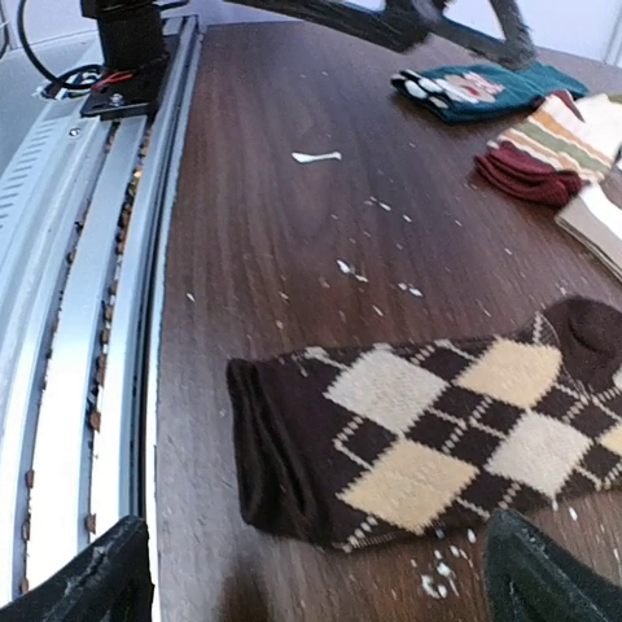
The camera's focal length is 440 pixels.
Question: After exchanging the positions of the metal rail seen at (49, 323) and the teal sock seen at (474, 88), would the camera see the teal sock seen at (474, 88) as the more distant of the two?
A) yes
B) no
Answer: B

Question: After a 180-degree roll of the camera about its lens axis, is the metal rail seen at (49, 323) pictured to the left or right of the dark cuff seen at (281, 449)?
A) right
B) left
Answer: A

Question: Suppose a pointer is wrongly resting on the metal rail seen at (49, 323) instead of the teal sock seen at (474, 88). To fix it, should it slide left or right in the picture?
A) right
B) left
Answer: A

Question: Would a gripper moving from the teal sock seen at (474, 88) to the dark cuff seen at (281, 449) need to go rightward in the frame?
A) yes
B) no
Answer: B

Question: Measuring distance in pixels from the image's bottom edge, which of the teal sock seen at (474, 88) or the dark cuff seen at (281, 449) is farther?
A) the dark cuff
B) the teal sock
Answer: B

Question: Advising a photographer using on-camera flash on two matching objects: which risks being overexposed, the dark cuff seen at (281, 449) or the teal sock seen at (474, 88)?
A) the teal sock
B) the dark cuff
Answer: B

